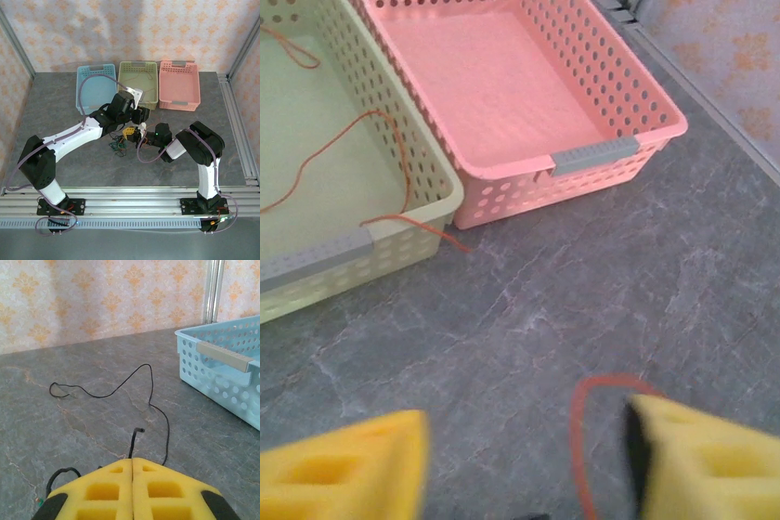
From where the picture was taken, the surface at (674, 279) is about three hundred eighty millimetres away.
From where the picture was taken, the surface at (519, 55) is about four hundred seventy-two millimetres away.
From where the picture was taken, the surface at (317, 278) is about two hundred fifty-four millimetres away.
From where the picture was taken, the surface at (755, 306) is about three hundred eighty-nine millimetres away.
